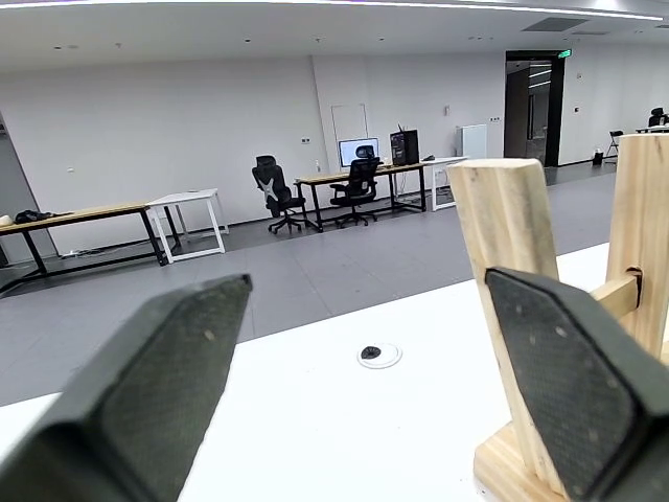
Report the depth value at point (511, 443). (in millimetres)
247 mm.

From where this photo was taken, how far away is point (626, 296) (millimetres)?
191 mm.

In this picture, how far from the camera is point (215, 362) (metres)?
0.076 m.

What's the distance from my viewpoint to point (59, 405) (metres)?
0.046 m.

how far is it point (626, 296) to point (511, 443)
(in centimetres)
13.9 cm.

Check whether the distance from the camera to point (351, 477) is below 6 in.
No.

